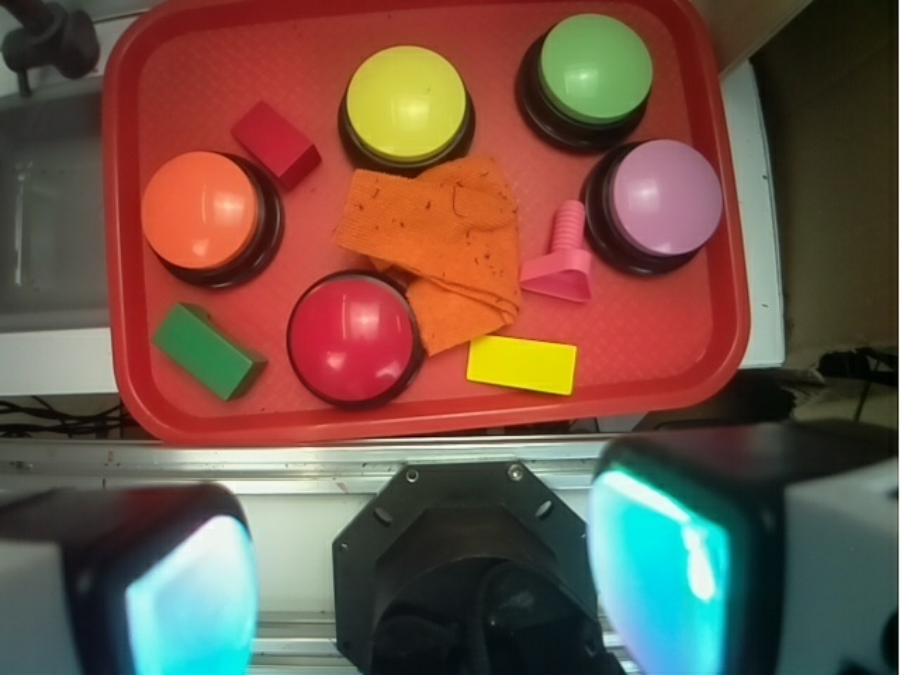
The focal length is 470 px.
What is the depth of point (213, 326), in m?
0.272
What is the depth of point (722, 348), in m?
0.297
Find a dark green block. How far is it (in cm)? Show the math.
Position in the image: (208, 350)
Opposite edges: (166, 317), (248, 386)
Span in the image = √((248 − 166)² + (386 − 317)²) = 107 px
True span ≈ 6.2 cm
Depth = focal length × true span / span in the image = 470 × 6.2 / 107 = 27.2 cm
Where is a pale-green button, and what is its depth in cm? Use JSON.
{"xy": [594, 73], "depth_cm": 27.3}
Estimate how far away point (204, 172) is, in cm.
26.1
